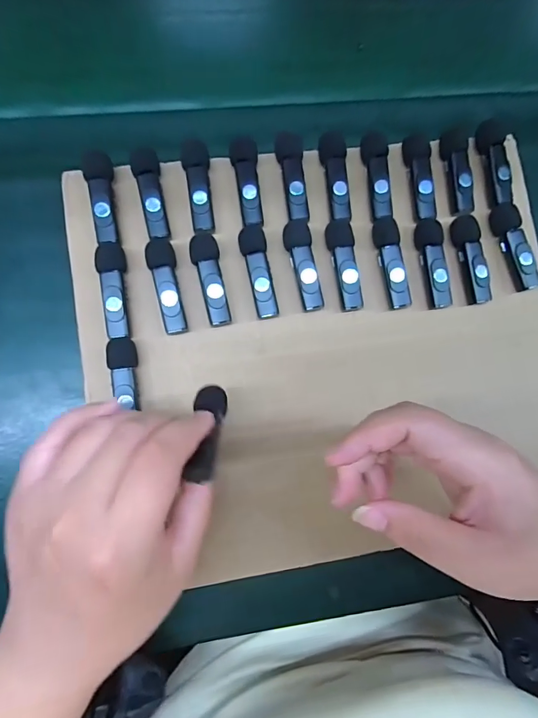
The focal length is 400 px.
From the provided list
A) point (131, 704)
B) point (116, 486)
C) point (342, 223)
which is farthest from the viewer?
point (342, 223)

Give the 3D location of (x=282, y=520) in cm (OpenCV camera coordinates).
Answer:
(1.0, 11.2, 28.0)

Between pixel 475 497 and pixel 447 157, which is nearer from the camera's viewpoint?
pixel 475 497

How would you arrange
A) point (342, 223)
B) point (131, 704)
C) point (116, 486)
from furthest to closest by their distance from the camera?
point (342, 223)
point (131, 704)
point (116, 486)

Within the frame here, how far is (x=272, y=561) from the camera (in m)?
0.272

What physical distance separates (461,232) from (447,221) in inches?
0.50

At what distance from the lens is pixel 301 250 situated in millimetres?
284

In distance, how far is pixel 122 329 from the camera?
0.271 meters

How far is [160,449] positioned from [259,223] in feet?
0.590

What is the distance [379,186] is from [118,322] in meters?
0.208

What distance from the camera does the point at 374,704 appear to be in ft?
0.753

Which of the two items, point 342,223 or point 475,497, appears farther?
point 342,223

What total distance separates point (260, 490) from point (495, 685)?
171 mm

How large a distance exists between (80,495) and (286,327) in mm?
174

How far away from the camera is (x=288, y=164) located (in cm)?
28.8

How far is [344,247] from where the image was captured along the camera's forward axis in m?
0.289

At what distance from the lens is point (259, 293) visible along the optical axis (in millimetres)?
277

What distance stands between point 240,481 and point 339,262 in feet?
0.552

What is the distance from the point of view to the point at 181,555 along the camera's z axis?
7.64 inches

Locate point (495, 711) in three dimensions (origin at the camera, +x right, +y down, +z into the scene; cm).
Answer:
(11.6, 18.0, 20.7)

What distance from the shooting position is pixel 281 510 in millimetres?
282

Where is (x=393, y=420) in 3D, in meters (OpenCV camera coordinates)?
(0.056, 0.028, 0.183)
